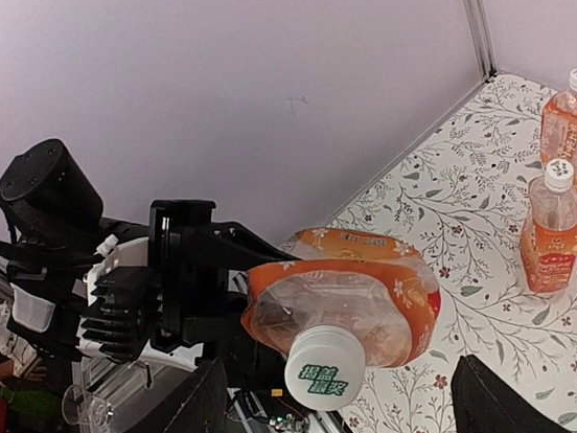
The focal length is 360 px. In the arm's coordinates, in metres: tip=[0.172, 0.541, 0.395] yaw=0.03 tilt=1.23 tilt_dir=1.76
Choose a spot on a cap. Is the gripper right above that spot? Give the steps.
Cap: at (324, 374)
Going straight down, the gripper lands at: (469, 432)
Gap right in the picture ≈ -0.015 m
Gap up in the picture ≈ 0.007 m
Picture right, in the arm's axes = (cos(yaw), sin(yaw)) = (cos(0.03), sin(0.03)) = (1.000, 0.030)
Picture up, in the arm's axes = (-sin(yaw), cos(yaw)) = (-0.030, 1.000)
Move = gap right × picture right + gap up × picture up = -0.015 × (1.000, 0.030) + 0.007 × (-0.030, 1.000) = (-0.015, 0.007) m
New position = tip + move = (0.172, 0.541) + (-0.015, 0.007) = (0.157, 0.548) m
Length of the move = √((-0.015)² + 0.007²) = 0.017 m
Lined up (within 0.02 m)? 0.017 < 0.02, so yes
